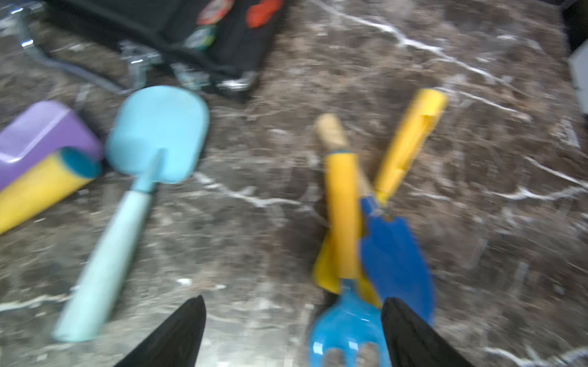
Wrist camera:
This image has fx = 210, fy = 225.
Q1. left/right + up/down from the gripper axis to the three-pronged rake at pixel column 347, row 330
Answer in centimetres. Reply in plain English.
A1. The in-plane displacement from the gripper axis to the three-pronged rake at pixel column 347, row 330 amounts to 4.7 cm to the right and 9.1 cm down.

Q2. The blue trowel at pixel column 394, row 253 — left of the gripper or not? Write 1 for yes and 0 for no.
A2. 0

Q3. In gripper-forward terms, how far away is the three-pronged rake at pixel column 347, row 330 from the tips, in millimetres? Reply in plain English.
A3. The axial distance from the jaws to the three-pronged rake at pixel column 347, row 330 is 45 mm.

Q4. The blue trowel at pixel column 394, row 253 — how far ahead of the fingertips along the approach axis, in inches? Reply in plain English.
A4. The along-axis distance from the fingertips to the blue trowel at pixel column 394, row 253 works out to 3.4 in.

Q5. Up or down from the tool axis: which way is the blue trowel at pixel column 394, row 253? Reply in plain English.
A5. To aim directly at the blue trowel at pixel column 394, row 253, the end effector must shift, in its own frame, down.

